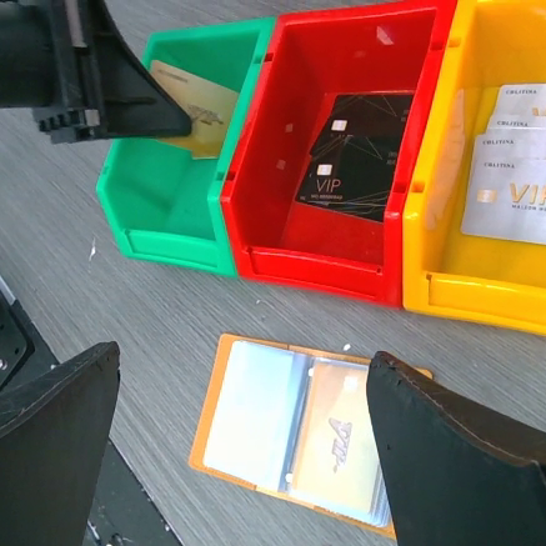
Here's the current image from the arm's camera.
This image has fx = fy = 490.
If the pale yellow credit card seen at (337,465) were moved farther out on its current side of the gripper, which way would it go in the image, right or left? right
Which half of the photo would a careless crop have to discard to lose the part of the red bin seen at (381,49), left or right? right
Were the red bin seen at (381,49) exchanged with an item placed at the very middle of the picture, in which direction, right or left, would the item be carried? right
